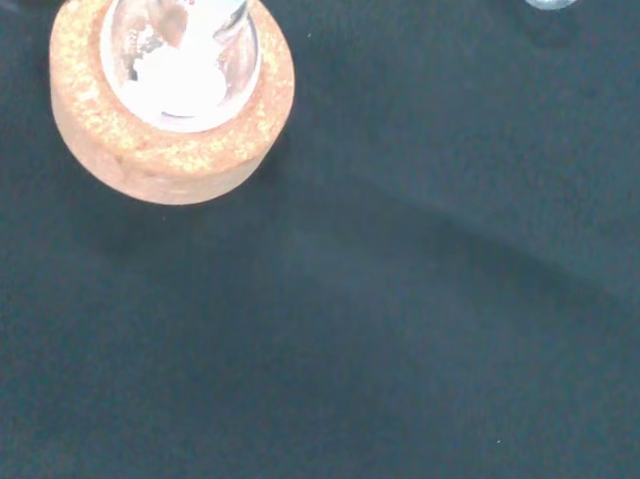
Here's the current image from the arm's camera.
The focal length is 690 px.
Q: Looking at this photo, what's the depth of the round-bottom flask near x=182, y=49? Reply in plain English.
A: It's 0.203 m away.
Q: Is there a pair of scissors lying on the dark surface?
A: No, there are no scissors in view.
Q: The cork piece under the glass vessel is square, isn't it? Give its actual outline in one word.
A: Round
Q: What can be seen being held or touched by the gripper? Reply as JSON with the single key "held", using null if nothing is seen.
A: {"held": null}
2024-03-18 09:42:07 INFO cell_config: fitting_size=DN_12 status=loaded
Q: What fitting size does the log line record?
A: DN_12
